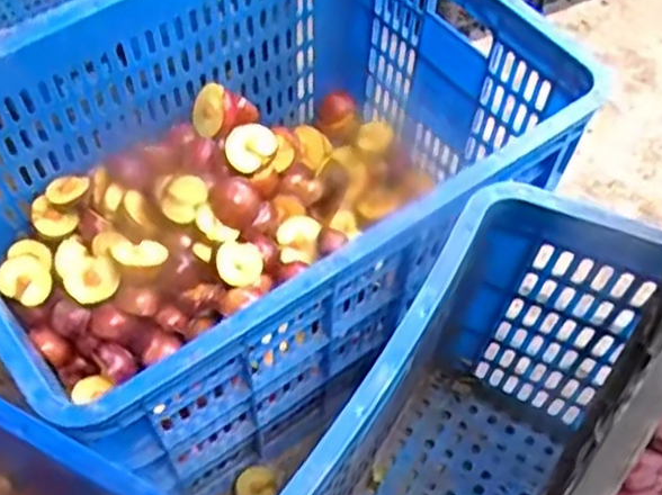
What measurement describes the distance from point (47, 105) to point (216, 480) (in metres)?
0.412

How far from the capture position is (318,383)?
72.3 centimetres

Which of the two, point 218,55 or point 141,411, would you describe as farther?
point 218,55

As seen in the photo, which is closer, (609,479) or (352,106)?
(609,479)

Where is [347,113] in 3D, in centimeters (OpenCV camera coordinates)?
(1.9, -17.2, 101.9)

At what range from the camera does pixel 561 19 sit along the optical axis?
47.86 inches

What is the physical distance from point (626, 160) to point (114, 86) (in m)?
0.667

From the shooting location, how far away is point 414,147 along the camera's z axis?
0.973m

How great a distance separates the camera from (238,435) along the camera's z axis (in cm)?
68.9

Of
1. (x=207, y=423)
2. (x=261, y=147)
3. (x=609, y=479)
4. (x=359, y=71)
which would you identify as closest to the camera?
(x=609, y=479)

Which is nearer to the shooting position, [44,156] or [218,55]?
[44,156]

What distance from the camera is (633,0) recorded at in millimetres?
1237

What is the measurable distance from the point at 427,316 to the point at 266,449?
288mm

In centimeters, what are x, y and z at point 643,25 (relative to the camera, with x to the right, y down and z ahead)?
(46.5, -32.6, 120.0)

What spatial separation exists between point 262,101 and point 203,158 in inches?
6.83

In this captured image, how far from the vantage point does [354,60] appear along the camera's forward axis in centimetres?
97.4

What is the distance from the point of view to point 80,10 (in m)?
0.734

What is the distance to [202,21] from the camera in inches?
33.11

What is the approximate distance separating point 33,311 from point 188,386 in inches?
10.90

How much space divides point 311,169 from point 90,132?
0.895 ft

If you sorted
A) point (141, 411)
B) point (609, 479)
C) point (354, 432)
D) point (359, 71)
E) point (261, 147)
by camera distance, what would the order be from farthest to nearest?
point (359, 71)
point (261, 147)
point (141, 411)
point (354, 432)
point (609, 479)

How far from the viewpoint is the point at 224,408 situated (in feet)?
2.050

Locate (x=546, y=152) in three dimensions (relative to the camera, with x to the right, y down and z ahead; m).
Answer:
(0.183, -0.078, 0.669)
